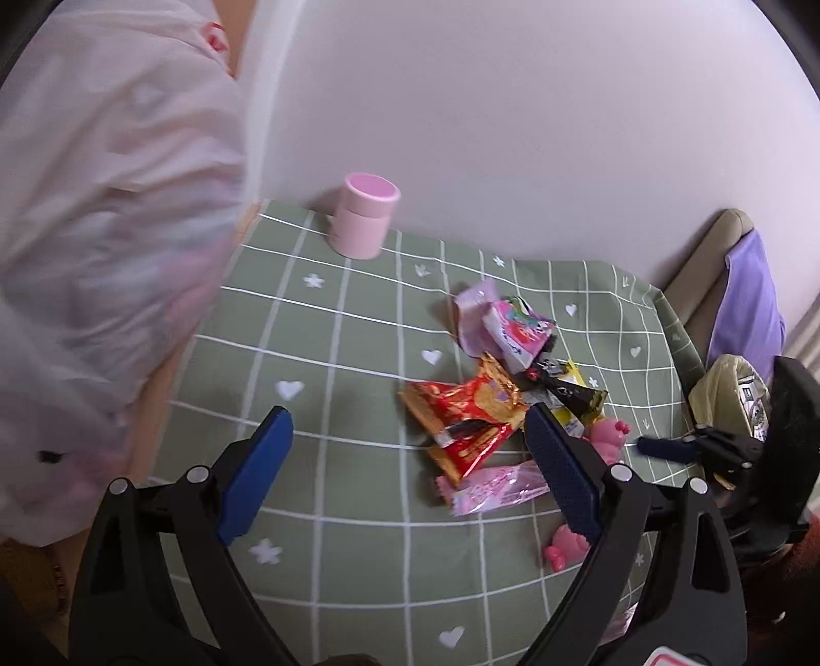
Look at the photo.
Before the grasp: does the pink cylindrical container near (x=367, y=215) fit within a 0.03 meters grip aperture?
no
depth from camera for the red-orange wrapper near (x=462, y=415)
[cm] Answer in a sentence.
Seen from the camera, the red-orange wrapper near (x=462, y=415) lies at a depth of 19.7 centimeters.
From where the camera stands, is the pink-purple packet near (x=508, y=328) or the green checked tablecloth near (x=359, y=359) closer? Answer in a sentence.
Of the green checked tablecloth near (x=359, y=359) and the pink-purple packet near (x=508, y=328), the one nearer the lens is the green checked tablecloth.
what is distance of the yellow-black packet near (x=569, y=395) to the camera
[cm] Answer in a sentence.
The yellow-black packet near (x=569, y=395) has a depth from the camera of 23.8 centimeters.
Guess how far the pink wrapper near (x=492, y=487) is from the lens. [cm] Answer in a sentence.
The camera sees the pink wrapper near (x=492, y=487) at a depth of 18.3 centimeters.
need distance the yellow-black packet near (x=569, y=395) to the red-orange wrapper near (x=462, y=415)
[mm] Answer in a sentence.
In the real scene, the yellow-black packet near (x=569, y=395) and the red-orange wrapper near (x=462, y=415) are separated by 110 millimeters, point to point.
